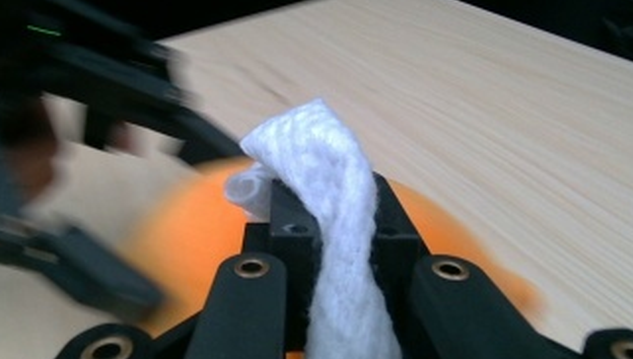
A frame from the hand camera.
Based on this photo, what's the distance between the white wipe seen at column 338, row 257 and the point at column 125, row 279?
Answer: They're about 0.058 m apart.
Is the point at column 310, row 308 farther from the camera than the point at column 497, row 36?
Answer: No.
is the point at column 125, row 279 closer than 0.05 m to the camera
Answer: No.
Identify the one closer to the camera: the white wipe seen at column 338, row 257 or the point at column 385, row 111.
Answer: That's the white wipe seen at column 338, row 257.
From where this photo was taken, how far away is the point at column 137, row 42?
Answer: Estimated at 0.166 m.
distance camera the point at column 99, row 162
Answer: Roughly 0.325 m.
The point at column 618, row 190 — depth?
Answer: Roughly 0.316 m.
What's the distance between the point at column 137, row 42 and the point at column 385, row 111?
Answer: It's about 0.257 m.
